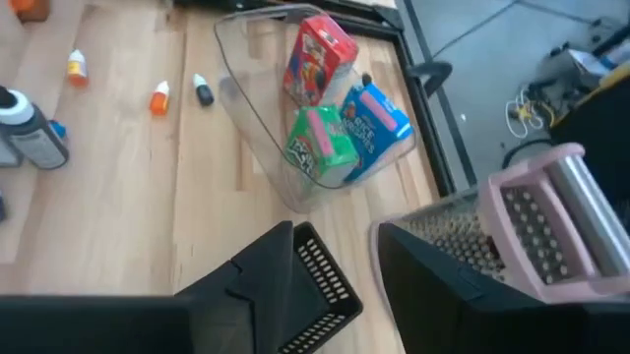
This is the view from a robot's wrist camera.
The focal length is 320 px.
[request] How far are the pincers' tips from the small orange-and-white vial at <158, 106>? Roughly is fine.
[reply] 374 mm.
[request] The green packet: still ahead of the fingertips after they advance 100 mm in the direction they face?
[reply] Yes.
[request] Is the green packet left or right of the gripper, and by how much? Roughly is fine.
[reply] Best guess: 3 mm to the left.
